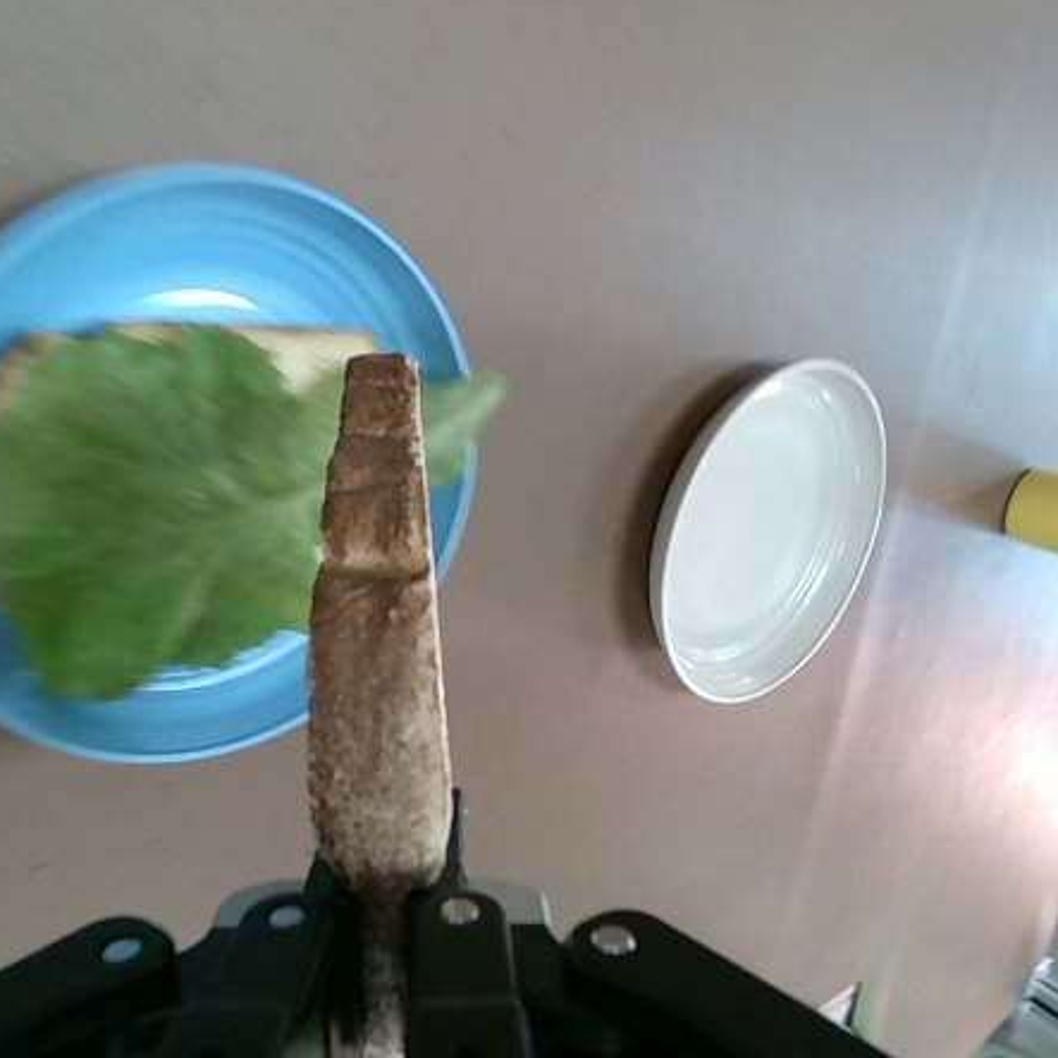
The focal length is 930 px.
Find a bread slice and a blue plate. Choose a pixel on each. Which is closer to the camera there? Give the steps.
Bread slice: at (383, 806), depth ≈ 12.3 cm
Blue plate: at (165, 244), depth ≈ 28.8 cm
Comparison: 12.3 < 28.8
Answer: bread slice
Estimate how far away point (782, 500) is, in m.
0.54
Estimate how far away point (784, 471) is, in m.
0.54
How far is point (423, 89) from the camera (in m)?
0.34
